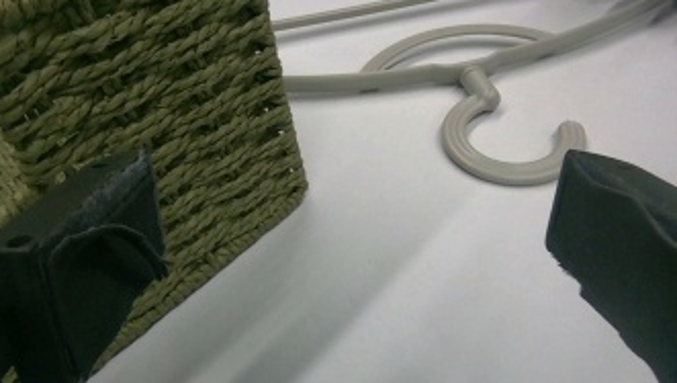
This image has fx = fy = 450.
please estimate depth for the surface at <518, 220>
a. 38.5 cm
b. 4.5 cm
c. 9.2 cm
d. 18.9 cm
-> d.
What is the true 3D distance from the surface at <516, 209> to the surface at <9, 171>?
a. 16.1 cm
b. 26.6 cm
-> b.
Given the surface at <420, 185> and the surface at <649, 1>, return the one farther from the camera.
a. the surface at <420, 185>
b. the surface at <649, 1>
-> b.
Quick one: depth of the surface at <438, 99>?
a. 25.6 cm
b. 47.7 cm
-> a.
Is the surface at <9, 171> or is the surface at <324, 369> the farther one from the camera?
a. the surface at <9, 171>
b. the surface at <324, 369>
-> a.
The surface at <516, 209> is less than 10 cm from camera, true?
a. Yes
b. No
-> b.
